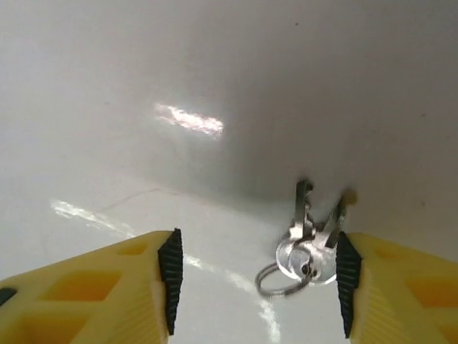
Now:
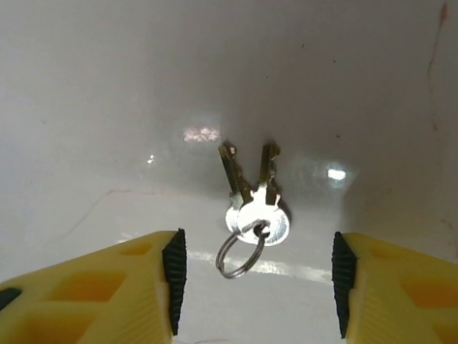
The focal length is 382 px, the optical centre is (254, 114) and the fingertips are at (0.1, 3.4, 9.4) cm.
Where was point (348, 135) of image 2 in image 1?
[431, 203]
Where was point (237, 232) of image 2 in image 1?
[285, 265]
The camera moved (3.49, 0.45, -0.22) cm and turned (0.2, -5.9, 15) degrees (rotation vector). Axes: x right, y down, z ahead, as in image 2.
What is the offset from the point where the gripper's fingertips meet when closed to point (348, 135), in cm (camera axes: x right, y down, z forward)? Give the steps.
Match in image 1: (431, 203)
Lens distortion: small
With the camera's turn undone = (431, 203) rotated by (-0.2, 5.9, -15) degrees = (500, 153)
Disparity in x = 500 - 348 = 152 px
Pixels from centre = 500 - 254 = 246 px
Depth = (focal length * move right - pixels from centre * move ahead) / disparity = (382 * 3.49 - 246 * (-0.22)) / 152 = (1333.18 - (-54.12)) / 152 = 1387.3 / 152 = 9.1 cm
Right of the camera = (x - centre x) * depth / focal length = (348 - 254) * 9.1 / 382 = 2.2 cm
Down from the camera = (y - centre y) * depth / focal length = (135 - 114) * 9.1 / 382 = 0.5 cm
From the fingertips = (right, down, depth) - fingertips = (2.2, 0.5, 9.1) - (0.1, 3.4, 9.4) = (2.1, -2.9, -0.3) cm
Between the fingers? no
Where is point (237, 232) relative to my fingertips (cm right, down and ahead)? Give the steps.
Match in image 1: (285, 265)
Lens distortion: small
With the camera's turn undone = (285, 265) rotated by (-0.2, 5.9, -15) degrees = (364, 251)
Disparity in x = 364 - 237 = 127 px
Pixels from centre = 364 - 254 = 110 px
Depth = (focal length * move right - pixels from centre * move ahead) / disparity = (382 * 3.49 - 110 * (-0.22)) / 127 = (1333.18 - (-24.2)) / 127 = 1357.38 / 127 = 10.7 cm
Right of the camera = (x - centre x) * depth / focal length = (237 - 254) * 10.7 / 382 = -0.5 cm
Down from the camera = (y - centre y) * depth / focal length = (232 - 114) * 10.7 / 382 = 3.3 cm
From the fingertips = (right, down, depth) - fingertips = (-0.5, 3.3, 10.7) - (0.1, 3.4, 9.4) = (-0.6, -0.1, 1.3) cm
Between the fingers? maybe
